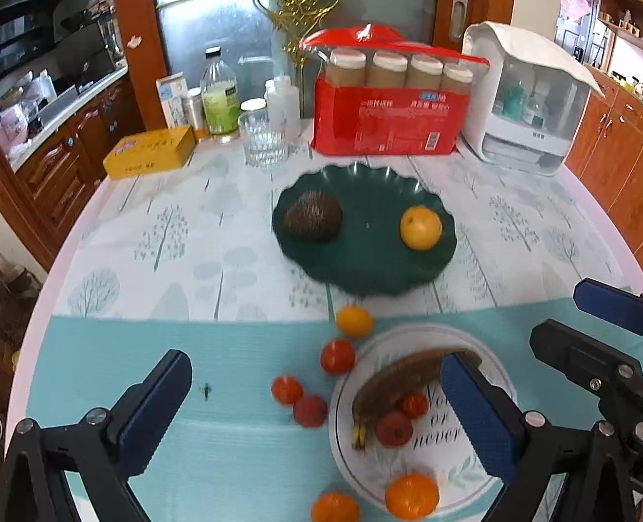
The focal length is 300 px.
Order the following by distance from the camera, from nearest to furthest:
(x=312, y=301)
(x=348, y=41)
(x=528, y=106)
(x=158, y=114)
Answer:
(x=312, y=301) < (x=348, y=41) < (x=528, y=106) < (x=158, y=114)

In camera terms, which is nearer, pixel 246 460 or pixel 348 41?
pixel 246 460

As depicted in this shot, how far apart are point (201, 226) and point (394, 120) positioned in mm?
353

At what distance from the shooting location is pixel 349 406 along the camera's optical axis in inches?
10.10

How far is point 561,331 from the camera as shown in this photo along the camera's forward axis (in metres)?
0.088

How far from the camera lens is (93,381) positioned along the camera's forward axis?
0.822 ft

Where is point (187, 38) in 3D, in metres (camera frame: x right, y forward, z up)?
(-0.285, 0.468, 0.489)

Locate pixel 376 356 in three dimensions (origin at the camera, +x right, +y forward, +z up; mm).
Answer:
(57, 289, -97)

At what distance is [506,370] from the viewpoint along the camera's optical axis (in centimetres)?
27.2

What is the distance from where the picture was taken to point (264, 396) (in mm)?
261

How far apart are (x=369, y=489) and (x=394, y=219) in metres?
0.332

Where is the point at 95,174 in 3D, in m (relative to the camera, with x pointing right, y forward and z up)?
(-1.247, 1.261, 0.490)

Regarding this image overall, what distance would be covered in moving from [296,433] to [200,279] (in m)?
0.212

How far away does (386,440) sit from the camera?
0.217 metres

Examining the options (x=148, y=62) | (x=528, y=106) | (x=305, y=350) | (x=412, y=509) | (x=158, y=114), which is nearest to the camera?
(x=412, y=509)

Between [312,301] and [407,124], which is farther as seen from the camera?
[407,124]

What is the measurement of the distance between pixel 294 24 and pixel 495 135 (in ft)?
1.525

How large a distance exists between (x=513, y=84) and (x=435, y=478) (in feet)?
2.159

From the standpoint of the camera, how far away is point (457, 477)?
20.5 cm

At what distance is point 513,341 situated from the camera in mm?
295

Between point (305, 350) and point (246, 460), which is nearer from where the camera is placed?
point (246, 460)

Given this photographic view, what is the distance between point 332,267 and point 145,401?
287 millimetres

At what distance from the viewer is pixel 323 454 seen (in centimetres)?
22.7
